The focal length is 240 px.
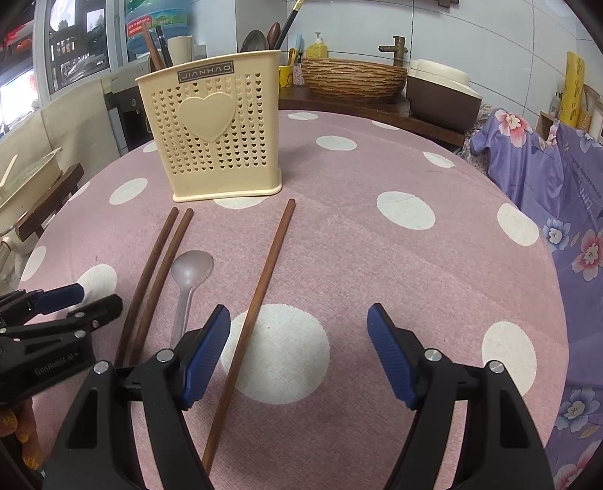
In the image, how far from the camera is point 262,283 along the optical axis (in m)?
0.172

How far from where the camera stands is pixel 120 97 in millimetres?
614

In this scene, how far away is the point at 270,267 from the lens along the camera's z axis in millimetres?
184

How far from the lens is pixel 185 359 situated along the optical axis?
0.234 feet

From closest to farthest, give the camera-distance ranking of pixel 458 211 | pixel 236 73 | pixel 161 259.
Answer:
pixel 236 73
pixel 161 259
pixel 458 211

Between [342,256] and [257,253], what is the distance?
0.070m

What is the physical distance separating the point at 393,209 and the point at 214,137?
0.199 metres

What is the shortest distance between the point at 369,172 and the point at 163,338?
11.66 inches

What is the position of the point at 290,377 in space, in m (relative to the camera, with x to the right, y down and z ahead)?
(-0.006, 0.078, 0.127)

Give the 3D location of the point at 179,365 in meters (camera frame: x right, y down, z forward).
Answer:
(-0.043, 0.043, 0.070)

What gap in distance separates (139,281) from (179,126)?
14.9 centimetres

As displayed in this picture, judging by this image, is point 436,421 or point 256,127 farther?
point 256,127

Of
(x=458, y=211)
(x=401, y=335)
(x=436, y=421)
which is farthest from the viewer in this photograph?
(x=458, y=211)

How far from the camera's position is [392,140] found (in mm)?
395

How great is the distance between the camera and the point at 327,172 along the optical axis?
0.299m

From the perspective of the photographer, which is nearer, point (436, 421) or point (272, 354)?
point (436, 421)

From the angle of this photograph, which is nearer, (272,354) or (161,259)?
(272,354)

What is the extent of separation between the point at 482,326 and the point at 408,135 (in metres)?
0.428

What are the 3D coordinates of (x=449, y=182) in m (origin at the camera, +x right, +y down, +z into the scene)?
(0.217, -0.092, 0.296)

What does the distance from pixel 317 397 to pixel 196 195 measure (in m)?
0.238

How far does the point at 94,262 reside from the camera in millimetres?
185

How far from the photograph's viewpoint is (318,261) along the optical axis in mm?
193

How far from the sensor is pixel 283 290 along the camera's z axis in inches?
6.81
